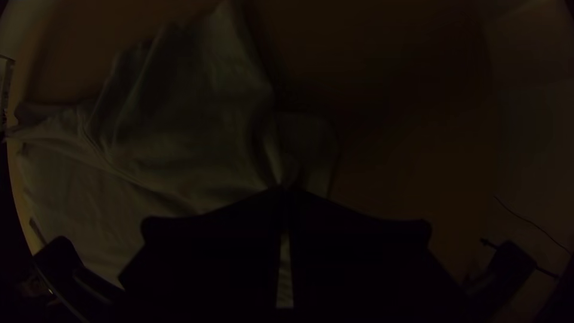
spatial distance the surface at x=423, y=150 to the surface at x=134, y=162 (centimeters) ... 26
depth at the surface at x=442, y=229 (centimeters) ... 18
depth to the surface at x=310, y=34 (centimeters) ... 16
